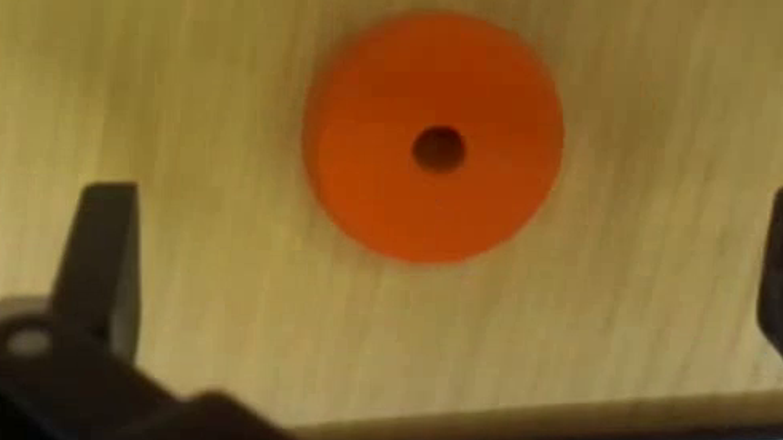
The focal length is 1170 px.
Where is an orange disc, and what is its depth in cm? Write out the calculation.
Location: (432, 125)
Edge pixels: (305, 137), (562, 137)
Span in the image = 562 - 305 = 257 px
True span ≈ 3.6 cm
Distance = focal length × true span / span in the image = 1170 × 3.6 / 257 = 16.4 cm
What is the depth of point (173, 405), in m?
0.099
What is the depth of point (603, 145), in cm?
17.3
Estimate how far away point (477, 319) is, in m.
0.180
